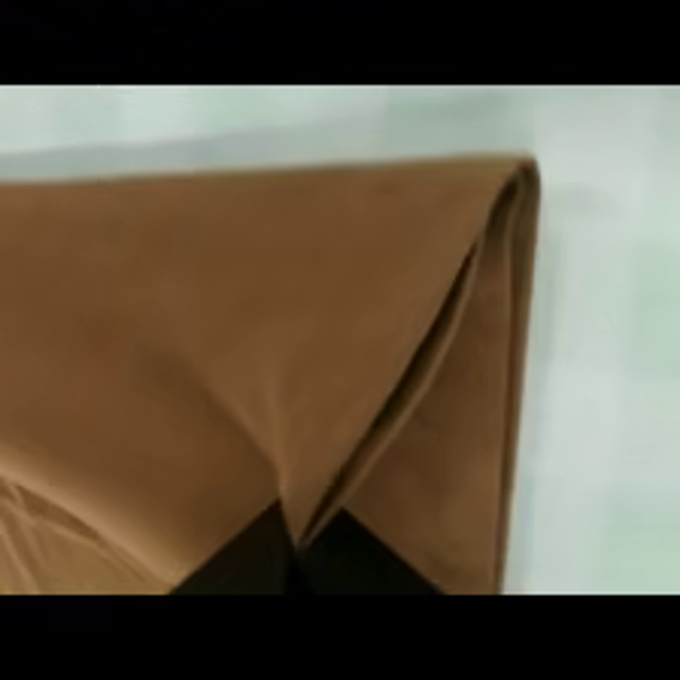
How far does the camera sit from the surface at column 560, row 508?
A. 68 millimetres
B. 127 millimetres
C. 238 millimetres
C
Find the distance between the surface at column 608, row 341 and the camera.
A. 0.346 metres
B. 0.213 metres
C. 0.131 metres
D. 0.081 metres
B
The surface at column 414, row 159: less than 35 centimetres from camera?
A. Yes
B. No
A
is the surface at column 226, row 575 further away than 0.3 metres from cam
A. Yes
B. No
B
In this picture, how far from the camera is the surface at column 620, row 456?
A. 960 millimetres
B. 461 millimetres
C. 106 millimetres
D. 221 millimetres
D
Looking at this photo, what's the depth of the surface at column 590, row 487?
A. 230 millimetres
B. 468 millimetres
A
